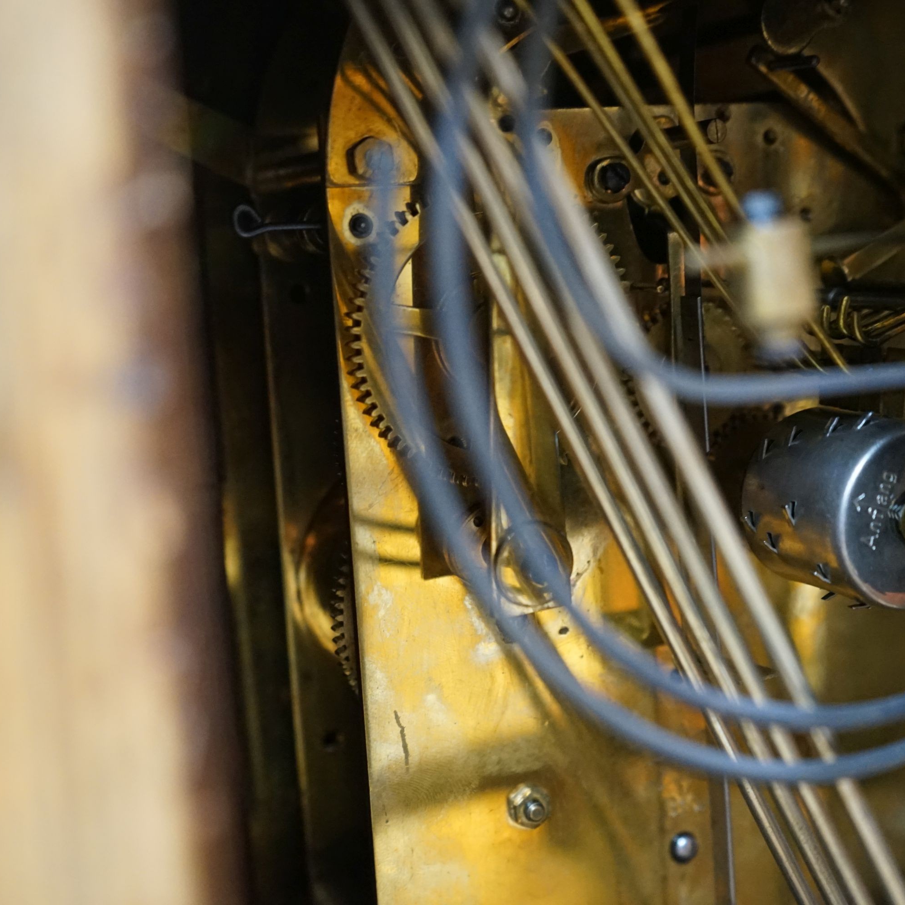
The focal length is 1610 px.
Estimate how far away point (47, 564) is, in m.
0.213
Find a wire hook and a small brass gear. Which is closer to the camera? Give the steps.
Wire hook: at (258, 227), depth ≈ 36.7 cm
Small brass gear: at (360, 342), depth ≈ 32.4 cm
Depths: 32.4 < 36.7
Answer: small brass gear
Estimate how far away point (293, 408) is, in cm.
38.6
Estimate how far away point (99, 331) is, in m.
0.210
